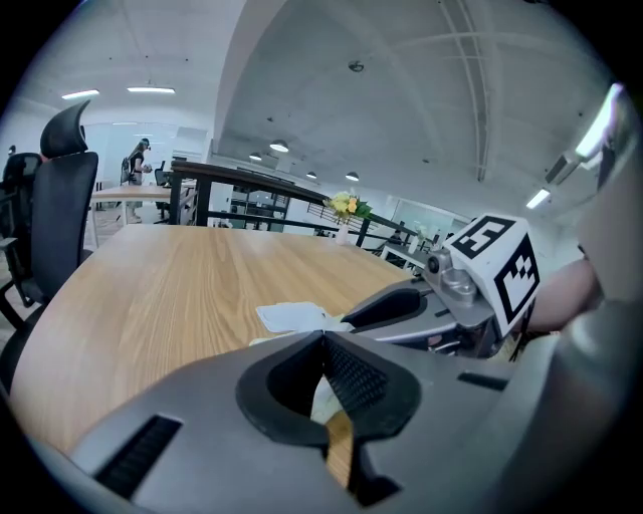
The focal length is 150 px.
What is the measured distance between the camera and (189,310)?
19.1 centimetres

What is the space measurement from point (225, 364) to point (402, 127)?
477.2 cm

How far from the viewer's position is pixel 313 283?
0.394 metres

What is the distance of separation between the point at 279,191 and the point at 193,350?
840 millimetres

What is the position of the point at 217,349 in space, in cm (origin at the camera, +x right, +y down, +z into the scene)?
(-13.5, 12.1, 15.8)

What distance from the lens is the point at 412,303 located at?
149mm

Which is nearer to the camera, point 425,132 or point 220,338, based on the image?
point 220,338

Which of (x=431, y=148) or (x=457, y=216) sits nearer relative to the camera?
(x=431, y=148)

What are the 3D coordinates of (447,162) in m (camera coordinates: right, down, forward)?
(3.862, -2.912, 3.360)

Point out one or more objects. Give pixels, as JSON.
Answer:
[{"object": "lid", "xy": [290, 316]}]

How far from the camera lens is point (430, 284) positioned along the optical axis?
14.0 centimetres

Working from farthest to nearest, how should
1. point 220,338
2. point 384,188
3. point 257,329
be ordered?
point 384,188 → point 257,329 → point 220,338

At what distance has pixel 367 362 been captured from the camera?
0.213 feet

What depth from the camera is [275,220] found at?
0.954 meters

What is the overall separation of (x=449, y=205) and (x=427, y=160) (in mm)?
1845

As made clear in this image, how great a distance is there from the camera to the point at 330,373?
0.300ft

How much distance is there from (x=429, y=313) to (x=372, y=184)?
6696 mm

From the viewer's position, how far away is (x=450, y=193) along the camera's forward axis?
13.795 ft
